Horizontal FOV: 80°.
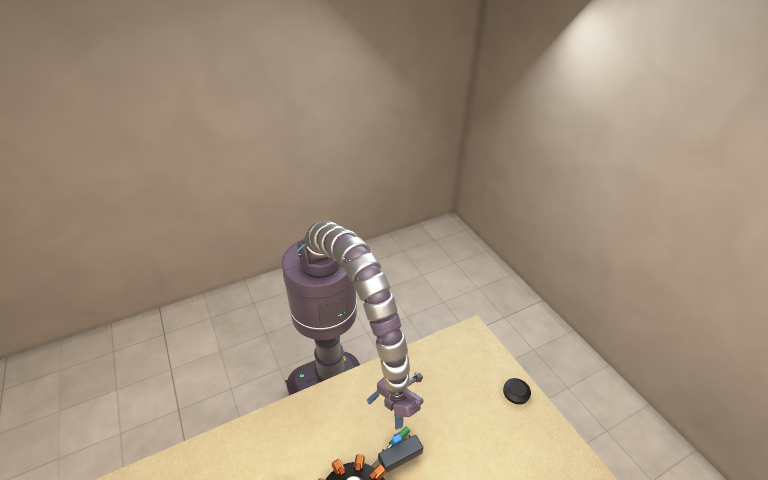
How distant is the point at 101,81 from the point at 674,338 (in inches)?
124.39

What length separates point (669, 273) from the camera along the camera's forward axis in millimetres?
2288

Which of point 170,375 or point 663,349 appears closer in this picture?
point 663,349

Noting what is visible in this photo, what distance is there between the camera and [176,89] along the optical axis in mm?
2371

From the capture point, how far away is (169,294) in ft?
10.27

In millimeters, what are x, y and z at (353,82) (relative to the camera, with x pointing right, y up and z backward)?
(-189, 977, -2818)

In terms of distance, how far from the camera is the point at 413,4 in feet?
8.85

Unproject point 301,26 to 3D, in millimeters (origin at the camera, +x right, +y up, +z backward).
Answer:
(-449, 1162, -2474)

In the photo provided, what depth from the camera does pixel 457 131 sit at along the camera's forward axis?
346.8 cm

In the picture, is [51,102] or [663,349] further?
[663,349]

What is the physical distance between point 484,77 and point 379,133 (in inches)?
31.97

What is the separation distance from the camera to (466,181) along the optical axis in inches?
145.26

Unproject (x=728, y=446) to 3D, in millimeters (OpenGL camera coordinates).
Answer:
(1729, -1036, -2280)

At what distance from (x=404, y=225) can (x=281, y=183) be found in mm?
1205

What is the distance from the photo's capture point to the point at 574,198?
2.71 meters

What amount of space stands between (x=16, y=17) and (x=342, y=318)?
1869mm

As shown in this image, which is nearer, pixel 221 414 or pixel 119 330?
pixel 221 414

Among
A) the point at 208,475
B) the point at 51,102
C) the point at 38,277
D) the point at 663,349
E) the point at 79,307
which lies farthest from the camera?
the point at 79,307

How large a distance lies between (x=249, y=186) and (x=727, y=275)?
2606 millimetres

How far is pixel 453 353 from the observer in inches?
79.49

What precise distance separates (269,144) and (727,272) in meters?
2.48

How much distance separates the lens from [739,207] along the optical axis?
1904 millimetres

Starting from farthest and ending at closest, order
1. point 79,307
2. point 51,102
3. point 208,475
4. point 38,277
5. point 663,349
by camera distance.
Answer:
point 79,307, point 38,277, point 663,349, point 51,102, point 208,475
